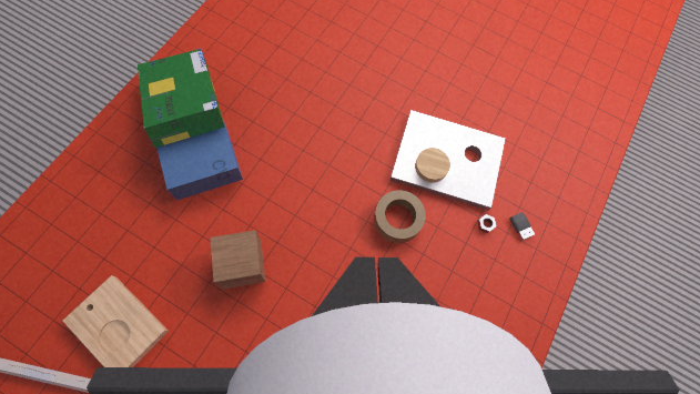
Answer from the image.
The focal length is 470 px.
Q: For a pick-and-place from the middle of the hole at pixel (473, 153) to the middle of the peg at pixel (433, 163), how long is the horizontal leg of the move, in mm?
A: Approximately 50 mm.
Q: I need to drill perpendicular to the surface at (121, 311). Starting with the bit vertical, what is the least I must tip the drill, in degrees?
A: Approximately 0°.
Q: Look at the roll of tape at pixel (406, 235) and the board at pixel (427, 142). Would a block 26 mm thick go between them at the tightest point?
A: No.
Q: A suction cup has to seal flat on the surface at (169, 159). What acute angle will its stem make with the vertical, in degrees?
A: Approximately 0°.
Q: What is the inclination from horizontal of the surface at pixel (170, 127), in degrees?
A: Approximately 68°.
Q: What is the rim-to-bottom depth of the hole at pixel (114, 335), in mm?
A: Approximately 4 mm.
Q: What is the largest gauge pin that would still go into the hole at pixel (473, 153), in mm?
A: Approximately 20 mm.
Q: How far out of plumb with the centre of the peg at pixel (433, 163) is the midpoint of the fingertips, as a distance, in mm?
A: Approximately 193 mm.
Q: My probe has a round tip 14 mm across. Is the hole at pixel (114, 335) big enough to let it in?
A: Yes.
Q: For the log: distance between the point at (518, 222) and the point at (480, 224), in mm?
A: Approximately 41 mm.
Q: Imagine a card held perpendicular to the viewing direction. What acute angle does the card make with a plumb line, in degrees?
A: Approximately 70°.
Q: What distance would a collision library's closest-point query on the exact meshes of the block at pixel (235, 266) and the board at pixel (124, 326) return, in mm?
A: Approximately 60 mm.
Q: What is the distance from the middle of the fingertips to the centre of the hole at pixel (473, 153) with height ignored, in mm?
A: Approximately 233 mm.
